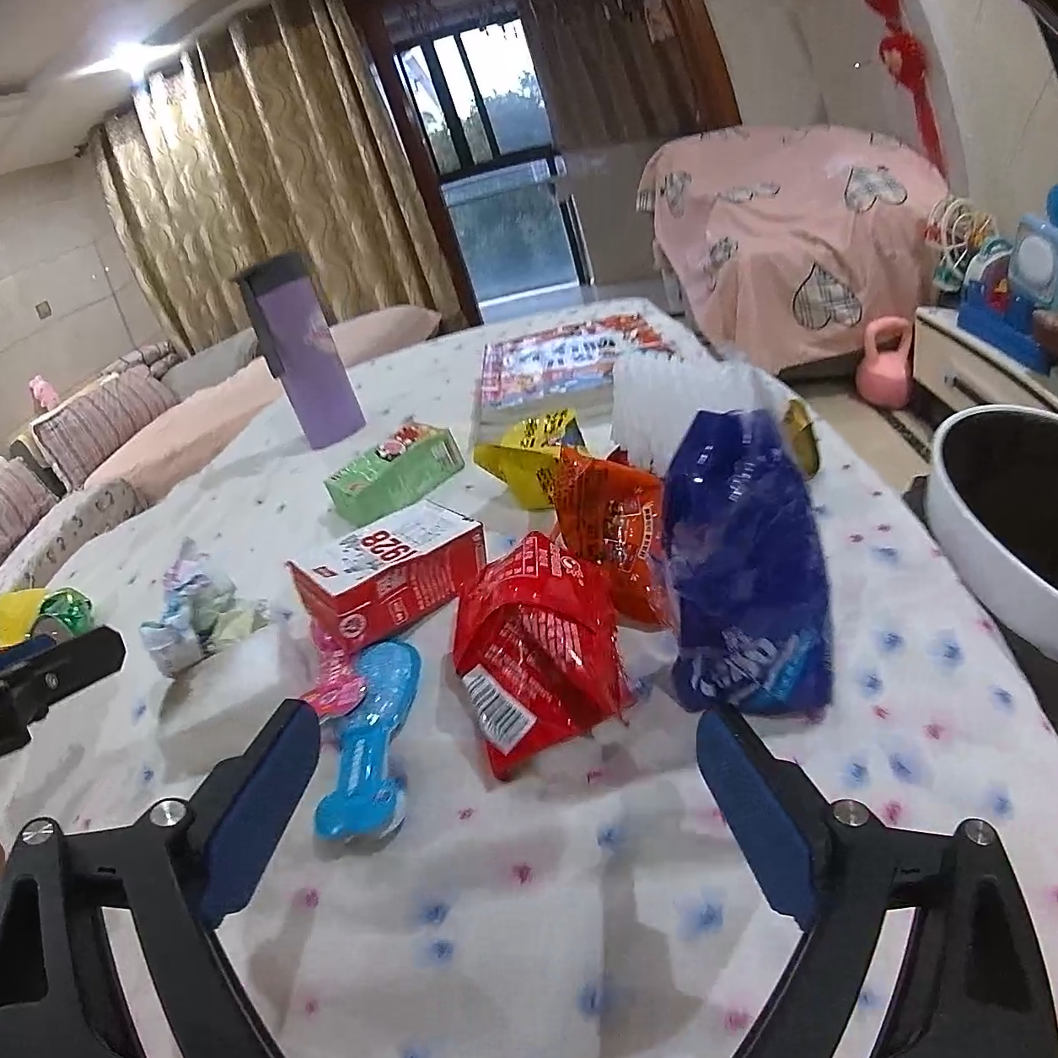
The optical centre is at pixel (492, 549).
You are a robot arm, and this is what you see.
What are the camera-frame x, y, z coordinates of the blue bone-shaped packet, in cm? The axes are x right, y down, z forward. -5.1, 6.8, 18.2
